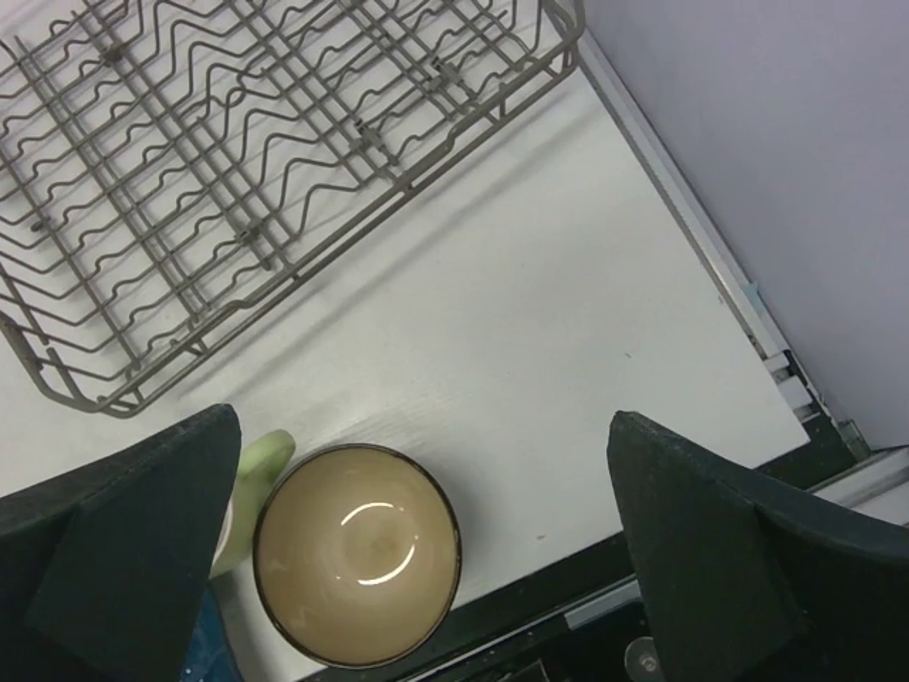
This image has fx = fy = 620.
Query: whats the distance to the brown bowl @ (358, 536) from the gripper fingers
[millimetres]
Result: 302 millimetres
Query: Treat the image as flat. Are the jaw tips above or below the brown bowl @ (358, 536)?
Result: above
